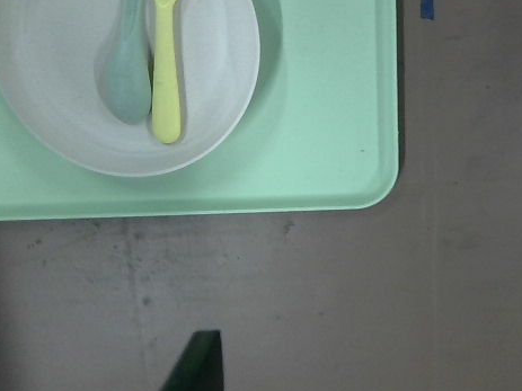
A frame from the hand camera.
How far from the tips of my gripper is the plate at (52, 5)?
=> 36.5 centimetres
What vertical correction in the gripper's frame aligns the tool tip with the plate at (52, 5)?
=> up 14.5 centimetres
